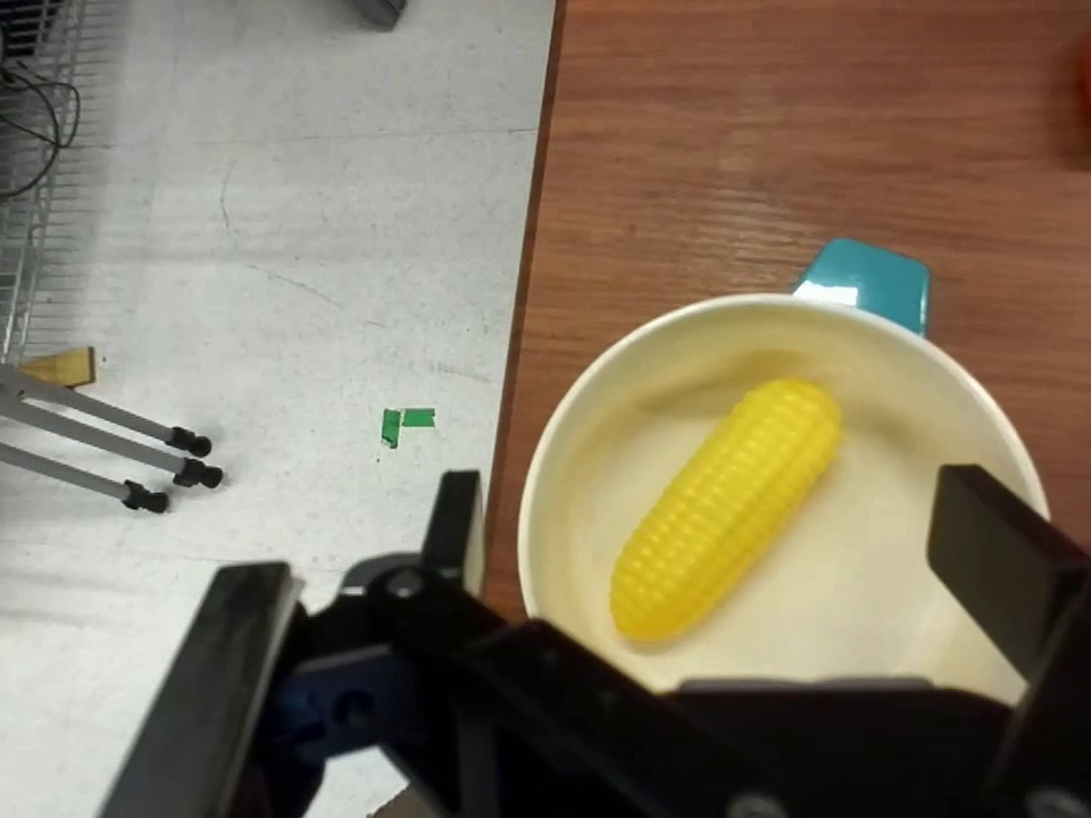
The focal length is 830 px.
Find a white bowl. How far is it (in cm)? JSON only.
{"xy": [881, 569], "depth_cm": 24.1}
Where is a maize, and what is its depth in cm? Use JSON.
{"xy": [726, 511], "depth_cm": 23.0}
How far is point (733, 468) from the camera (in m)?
0.230
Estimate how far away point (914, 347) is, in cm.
19.8
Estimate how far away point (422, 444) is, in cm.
107.1
